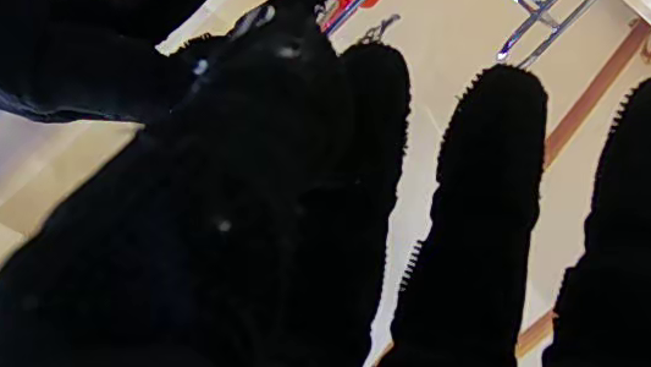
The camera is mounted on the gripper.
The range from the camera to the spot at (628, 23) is 16.7 inches.
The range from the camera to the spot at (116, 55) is 7.5 inches.
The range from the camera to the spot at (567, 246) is 16.3 inches.
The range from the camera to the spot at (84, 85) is 7.5 inches.
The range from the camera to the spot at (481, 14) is 18.2 inches.
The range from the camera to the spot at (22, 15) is 7.3 inches.
